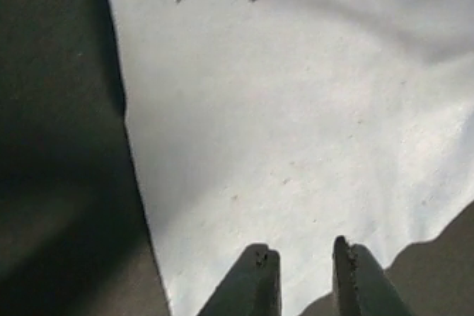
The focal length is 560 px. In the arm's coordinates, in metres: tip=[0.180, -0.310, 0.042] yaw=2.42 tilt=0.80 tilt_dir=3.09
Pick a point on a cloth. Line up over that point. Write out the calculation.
Cloth: at (330, 72)
Going straight down, the gripper lands at: (215, 232)
Error right in the picture ≈ 0.031 m
Error up in the picture ≈ 0.036 m
Picture right, in the arm's axes = (cos(yaw), sin(yaw)) = (cos(2.42), sin(2.42)) = (-0.751, 0.661)
Picture up, in the arm's axes = (-sin(yaw), cos(yaw)) = (-0.661, -0.751)
Move = error right × picture right + error up × picture up = 0.031 × (-0.751, 0.661) + 0.036 × (-0.661, -0.751) = (-0.047, -0.007) m
Goal = tip + move = (0.180, -0.310) + (-0.047, -0.007) = (0.133, -0.317) m
Distance to move = √((-0.047)² + (-0.007)²) = 0.048 m
Lined up to begin with (within 0.02 m)? 0.048 ≥ 0.02, so no
